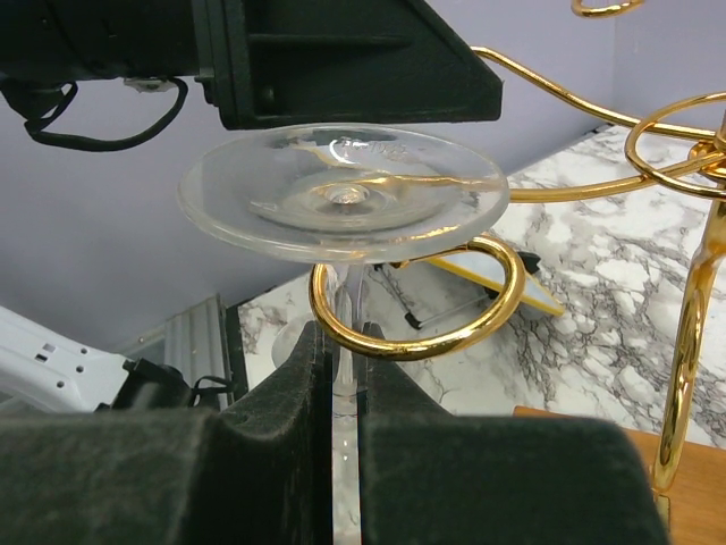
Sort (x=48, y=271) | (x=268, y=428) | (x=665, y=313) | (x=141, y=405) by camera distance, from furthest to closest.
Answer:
(x=48, y=271), (x=665, y=313), (x=141, y=405), (x=268, y=428)

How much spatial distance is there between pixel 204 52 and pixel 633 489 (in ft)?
0.45

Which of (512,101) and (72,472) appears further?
(512,101)

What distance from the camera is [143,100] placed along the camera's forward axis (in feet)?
1.74

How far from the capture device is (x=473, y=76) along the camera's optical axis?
13.6cm

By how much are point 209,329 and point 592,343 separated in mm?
513

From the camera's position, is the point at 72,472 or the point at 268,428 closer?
the point at 72,472

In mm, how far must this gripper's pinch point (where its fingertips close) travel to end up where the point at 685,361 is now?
165

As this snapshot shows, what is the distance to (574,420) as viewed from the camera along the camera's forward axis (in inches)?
1.26

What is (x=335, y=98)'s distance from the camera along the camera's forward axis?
134 mm

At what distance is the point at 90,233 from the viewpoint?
0.60 metres

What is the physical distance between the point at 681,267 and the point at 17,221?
0.79m

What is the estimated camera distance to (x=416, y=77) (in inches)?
5.31

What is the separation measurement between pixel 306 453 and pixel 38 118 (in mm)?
210

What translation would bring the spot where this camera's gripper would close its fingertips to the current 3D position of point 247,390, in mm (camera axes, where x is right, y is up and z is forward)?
(-142, -122, 402)

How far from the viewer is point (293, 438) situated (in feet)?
0.21

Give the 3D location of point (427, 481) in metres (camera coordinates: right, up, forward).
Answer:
(0.004, -0.014, 0.029)

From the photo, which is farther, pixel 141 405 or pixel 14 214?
pixel 14 214

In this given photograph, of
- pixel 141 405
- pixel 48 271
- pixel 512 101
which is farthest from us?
pixel 512 101

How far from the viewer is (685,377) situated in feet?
0.68

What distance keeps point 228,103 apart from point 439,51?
0.06 metres

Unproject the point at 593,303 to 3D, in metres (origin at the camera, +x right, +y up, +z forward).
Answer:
(0.246, -0.030, 0.478)

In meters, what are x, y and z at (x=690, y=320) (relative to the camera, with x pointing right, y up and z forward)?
(0.147, -0.020, 0.199)

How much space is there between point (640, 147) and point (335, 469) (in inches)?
24.25

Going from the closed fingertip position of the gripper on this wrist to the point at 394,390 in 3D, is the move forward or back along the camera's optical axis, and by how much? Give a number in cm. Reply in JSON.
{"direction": "back", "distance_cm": 6.2}

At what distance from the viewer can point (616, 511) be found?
1.11 inches

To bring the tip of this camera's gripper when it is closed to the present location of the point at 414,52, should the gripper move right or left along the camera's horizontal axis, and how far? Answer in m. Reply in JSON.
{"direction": "right", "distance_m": 0.020}
